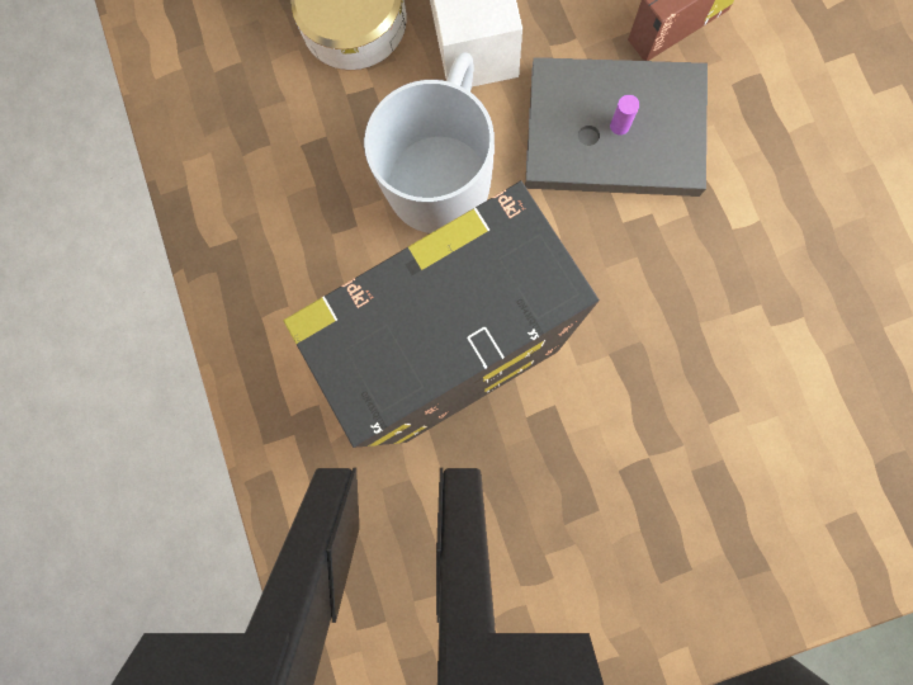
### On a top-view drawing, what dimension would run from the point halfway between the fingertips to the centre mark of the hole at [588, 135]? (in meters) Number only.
0.25

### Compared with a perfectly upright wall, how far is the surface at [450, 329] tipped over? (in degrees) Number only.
90

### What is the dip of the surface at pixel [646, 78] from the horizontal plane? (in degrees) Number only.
0

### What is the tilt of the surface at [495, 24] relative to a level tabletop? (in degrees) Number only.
0

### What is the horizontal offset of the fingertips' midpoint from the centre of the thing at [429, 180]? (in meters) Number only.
0.20

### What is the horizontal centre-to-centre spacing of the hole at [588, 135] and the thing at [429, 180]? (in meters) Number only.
0.12

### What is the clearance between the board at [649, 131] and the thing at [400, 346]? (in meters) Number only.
0.07

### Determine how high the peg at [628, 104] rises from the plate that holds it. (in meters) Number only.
0.03

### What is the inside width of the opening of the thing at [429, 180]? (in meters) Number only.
0.08

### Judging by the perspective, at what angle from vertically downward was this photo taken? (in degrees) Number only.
9

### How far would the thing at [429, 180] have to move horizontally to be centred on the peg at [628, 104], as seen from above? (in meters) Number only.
0.14

